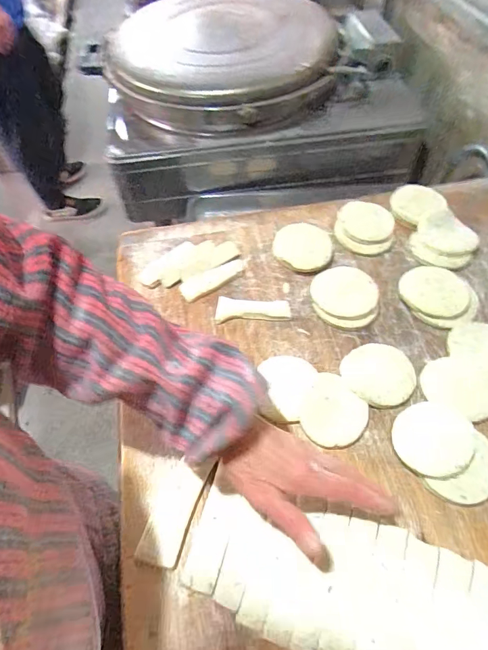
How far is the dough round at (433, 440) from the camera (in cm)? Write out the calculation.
Endpoints: (391, 442), (476, 442)
True size ≈ 8.4 cm
Apparent size = 476 - 391 = 85 px
Focal length ≈ 400 px
Distance from the camera = focal length · true size / apparent size = 400 · 8.4 / 85 = 39.5 cm
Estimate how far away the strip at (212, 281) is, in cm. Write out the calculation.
Endpoints: (181, 295), (246, 261)
True size ≈ 9.6 cm
Apparent size = √((246 - 181)² + (295 - 261)²) = 73 px
Distance from the camera = focal length · true size / apparent size = 400 · 9.6 / 73 = 52.6 cm
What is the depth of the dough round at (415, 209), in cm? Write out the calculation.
Endpoints: (395, 218), (439, 192)
True size ≈ 7.4 cm
Apparent size = √((439 - 395)² + (218 - 192)²) = 51 px
Distance from the camera = focal length · true size / apparent size = 400 · 7.4 / 51 = 58.0 cm
